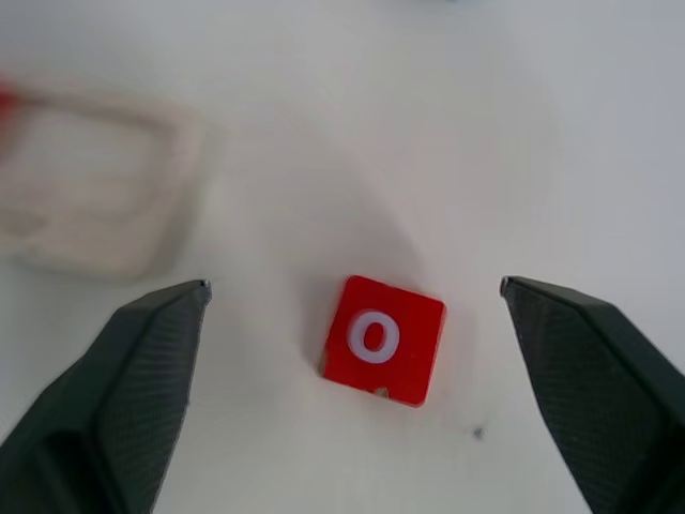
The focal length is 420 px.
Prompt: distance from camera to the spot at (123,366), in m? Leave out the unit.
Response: 0.063

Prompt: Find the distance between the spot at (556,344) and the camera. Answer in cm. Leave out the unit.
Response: 8.0

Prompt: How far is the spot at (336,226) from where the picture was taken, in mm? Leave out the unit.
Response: 134

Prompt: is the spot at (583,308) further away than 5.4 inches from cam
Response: no

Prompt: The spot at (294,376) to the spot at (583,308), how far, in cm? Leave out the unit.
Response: 7.5

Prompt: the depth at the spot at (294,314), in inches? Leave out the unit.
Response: 4.9

